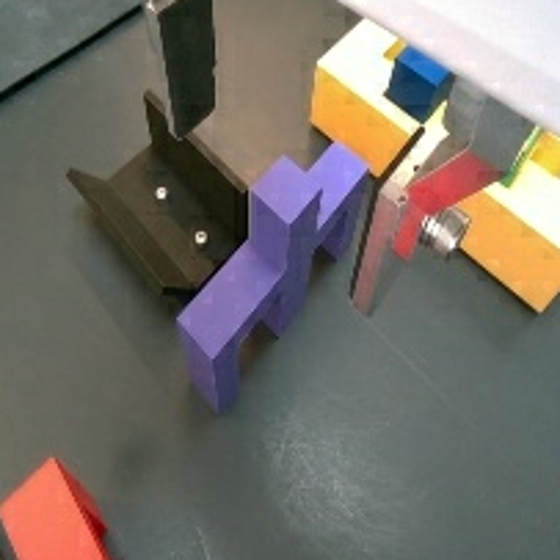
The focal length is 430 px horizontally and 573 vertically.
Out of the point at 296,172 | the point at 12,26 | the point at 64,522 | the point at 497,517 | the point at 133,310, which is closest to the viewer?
the point at 64,522

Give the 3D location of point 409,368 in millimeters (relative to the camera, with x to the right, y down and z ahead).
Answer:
(94, 48, 320)

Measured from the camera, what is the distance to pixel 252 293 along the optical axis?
0.847 ft

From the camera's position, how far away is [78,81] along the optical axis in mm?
427

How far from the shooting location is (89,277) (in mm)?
332

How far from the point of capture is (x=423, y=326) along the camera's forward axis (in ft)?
1.100

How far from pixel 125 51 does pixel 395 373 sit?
0.368 metres

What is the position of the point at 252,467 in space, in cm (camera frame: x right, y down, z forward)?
(-1.8, 9.2, 28.1)

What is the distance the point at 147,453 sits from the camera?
279mm

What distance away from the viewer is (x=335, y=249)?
34.9 cm

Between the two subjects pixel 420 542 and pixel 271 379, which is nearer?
pixel 420 542

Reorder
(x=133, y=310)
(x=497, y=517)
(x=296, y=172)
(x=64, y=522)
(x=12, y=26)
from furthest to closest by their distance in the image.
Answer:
(x=12, y=26)
(x=133, y=310)
(x=497, y=517)
(x=296, y=172)
(x=64, y=522)

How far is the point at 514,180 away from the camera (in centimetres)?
32.6

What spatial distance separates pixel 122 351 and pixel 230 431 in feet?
0.300

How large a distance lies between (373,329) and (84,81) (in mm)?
341

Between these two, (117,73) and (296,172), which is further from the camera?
(117,73)

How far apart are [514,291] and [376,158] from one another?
0.135 metres

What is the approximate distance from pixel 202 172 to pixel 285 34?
20.8 centimetres

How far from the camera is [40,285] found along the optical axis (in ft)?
1.066

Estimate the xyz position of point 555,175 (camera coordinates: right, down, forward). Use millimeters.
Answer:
(220, -63, 359)

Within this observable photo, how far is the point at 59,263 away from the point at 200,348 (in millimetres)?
165

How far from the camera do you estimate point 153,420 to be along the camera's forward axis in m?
0.288

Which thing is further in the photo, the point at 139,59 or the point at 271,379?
the point at 139,59
